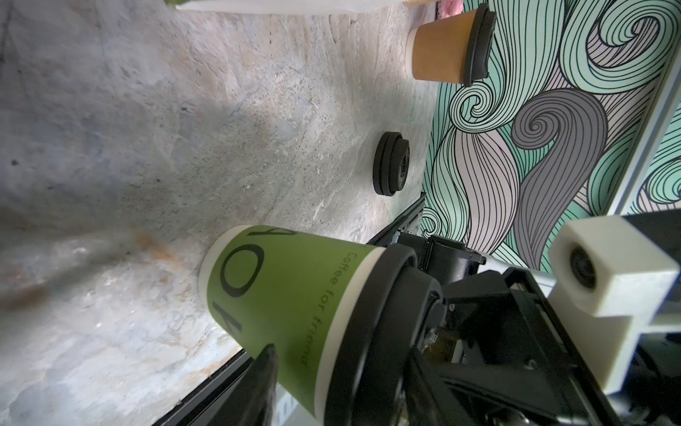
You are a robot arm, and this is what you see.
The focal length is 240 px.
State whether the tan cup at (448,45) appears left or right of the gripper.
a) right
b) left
a) right
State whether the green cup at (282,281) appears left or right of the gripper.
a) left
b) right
a) left
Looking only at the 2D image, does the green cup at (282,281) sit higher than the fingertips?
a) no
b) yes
b) yes
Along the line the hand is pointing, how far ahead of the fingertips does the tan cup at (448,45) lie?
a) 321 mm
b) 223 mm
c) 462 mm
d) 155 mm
a) 321 mm
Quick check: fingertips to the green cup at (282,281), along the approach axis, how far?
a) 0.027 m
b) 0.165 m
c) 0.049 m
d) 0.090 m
a) 0.027 m
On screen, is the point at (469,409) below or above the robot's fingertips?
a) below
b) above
a) below
